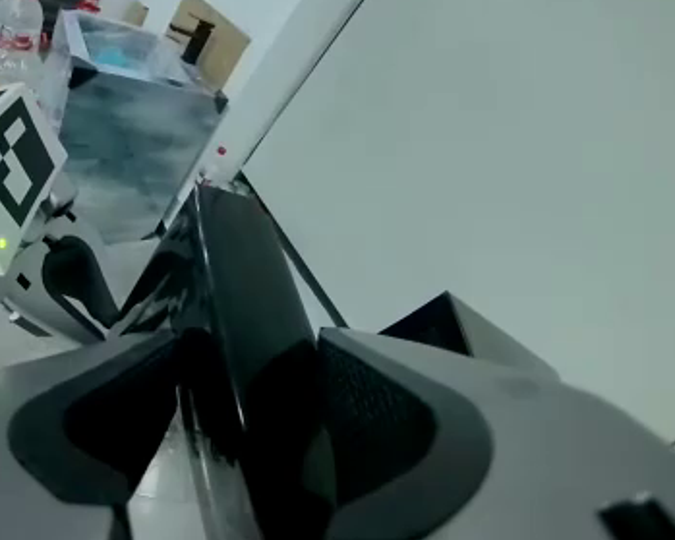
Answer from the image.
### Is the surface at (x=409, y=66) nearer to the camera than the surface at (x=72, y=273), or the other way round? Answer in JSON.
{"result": "surface at (x=72, y=273)"}

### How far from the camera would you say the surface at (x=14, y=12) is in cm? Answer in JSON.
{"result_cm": 42}

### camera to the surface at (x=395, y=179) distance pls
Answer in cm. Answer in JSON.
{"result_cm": 90}

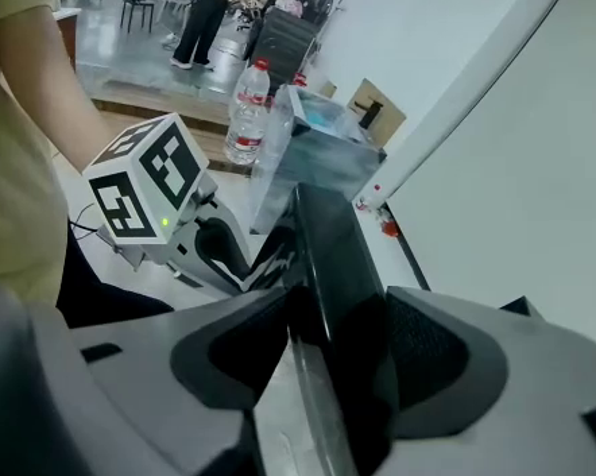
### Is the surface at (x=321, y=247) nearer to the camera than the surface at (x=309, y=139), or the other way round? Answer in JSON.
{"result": "surface at (x=321, y=247)"}

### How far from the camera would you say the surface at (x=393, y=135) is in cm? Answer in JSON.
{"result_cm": 90}

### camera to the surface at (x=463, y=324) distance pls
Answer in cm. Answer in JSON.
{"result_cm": 6}

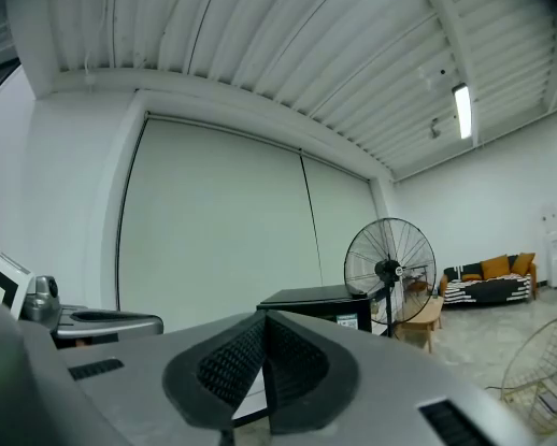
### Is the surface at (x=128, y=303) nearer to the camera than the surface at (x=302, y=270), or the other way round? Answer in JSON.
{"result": "surface at (x=128, y=303)"}

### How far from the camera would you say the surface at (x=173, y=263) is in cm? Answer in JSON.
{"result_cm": 99}

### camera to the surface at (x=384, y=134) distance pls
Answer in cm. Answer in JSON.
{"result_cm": 224}

